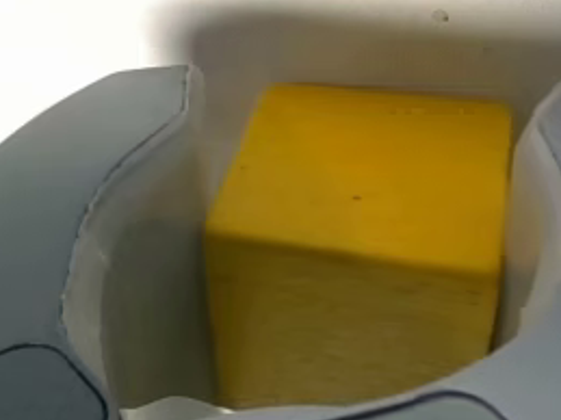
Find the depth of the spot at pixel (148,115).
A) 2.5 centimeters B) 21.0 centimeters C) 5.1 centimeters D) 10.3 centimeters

D) 10.3 centimeters

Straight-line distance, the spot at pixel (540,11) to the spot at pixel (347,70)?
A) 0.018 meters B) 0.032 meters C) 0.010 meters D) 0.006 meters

B) 0.032 meters

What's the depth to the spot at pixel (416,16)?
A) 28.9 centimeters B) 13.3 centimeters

B) 13.3 centimeters

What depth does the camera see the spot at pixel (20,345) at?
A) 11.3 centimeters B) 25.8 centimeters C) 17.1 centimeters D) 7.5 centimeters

D) 7.5 centimeters

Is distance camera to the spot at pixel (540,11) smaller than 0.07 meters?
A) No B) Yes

A) No

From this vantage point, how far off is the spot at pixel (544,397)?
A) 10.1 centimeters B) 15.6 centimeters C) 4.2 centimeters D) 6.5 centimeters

D) 6.5 centimeters

